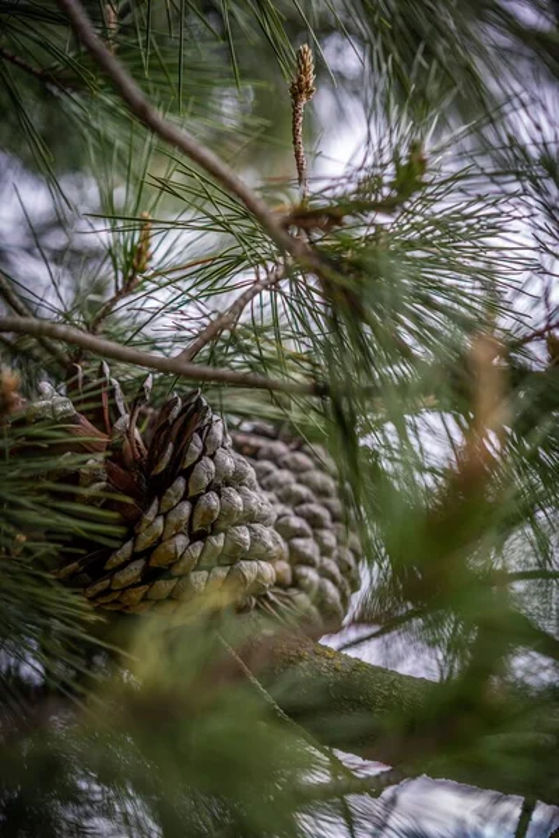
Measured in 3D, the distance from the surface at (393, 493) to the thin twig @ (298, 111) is twenty centimetres.
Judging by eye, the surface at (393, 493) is seventy-four centimetres from the camera.
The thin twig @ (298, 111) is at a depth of seventy-five centimetres.
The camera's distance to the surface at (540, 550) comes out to seventy-three centimetres.
